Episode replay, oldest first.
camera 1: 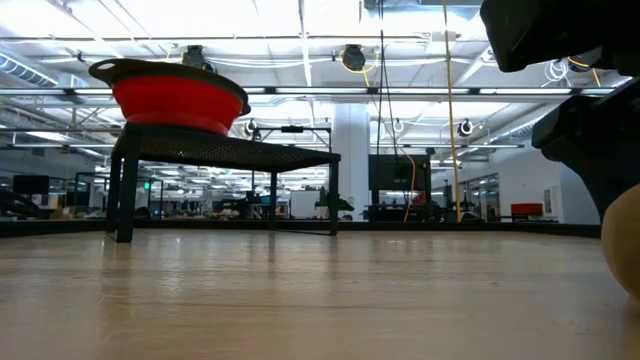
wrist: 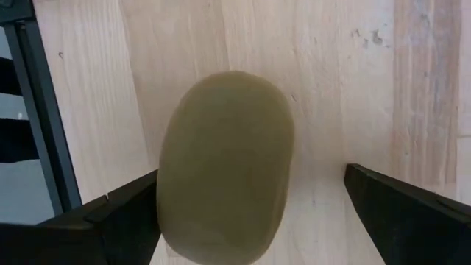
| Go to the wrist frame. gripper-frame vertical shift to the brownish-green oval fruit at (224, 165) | Up 0.019m |
